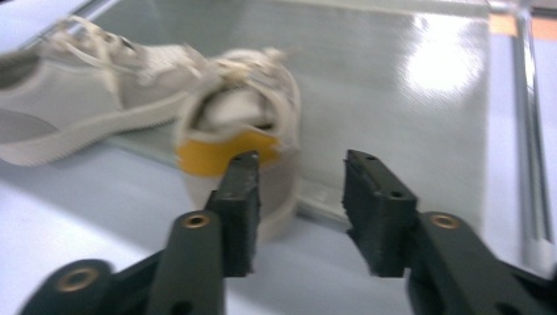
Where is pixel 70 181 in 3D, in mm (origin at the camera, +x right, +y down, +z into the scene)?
(-155, 18, 211)

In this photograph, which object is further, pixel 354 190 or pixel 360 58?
pixel 360 58

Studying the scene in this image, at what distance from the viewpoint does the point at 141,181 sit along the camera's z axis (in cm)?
20.5

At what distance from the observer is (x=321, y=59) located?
0.851ft

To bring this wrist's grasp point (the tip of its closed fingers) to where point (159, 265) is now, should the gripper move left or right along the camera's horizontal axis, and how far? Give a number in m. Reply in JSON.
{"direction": "left", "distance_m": 0.033}

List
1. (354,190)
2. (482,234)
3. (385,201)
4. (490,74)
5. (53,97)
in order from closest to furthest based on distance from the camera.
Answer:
(385,201) < (354,190) < (482,234) < (53,97) < (490,74)

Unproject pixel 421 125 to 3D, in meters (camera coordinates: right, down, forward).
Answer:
(0.106, -0.024, 0.209)

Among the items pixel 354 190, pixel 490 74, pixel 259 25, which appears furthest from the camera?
pixel 259 25

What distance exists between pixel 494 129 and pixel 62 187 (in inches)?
12.45

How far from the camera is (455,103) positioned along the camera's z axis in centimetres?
21.7

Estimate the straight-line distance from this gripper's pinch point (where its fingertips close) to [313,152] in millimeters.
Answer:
93

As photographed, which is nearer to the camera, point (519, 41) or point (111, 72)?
point (111, 72)

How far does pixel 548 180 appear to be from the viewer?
0.176 m

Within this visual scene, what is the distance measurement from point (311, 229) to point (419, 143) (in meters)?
0.099

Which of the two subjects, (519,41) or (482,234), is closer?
(482,234)

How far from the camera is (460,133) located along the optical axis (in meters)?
0.201

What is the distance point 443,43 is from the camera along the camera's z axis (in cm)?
25.6

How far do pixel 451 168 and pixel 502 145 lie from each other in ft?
0.140

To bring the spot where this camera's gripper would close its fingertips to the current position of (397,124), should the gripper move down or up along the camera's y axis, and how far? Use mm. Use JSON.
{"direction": "up", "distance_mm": 34}

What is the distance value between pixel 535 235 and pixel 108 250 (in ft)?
0.825

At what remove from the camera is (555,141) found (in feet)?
0.625

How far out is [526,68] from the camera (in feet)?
0.749

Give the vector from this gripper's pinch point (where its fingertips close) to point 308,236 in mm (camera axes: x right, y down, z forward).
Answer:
(9, 39, 59)

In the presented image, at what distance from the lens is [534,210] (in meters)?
0.166

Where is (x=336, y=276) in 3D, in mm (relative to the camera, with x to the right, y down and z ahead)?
(33, 65, 157)

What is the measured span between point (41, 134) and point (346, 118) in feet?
0.728

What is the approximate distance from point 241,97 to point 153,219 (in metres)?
0.113
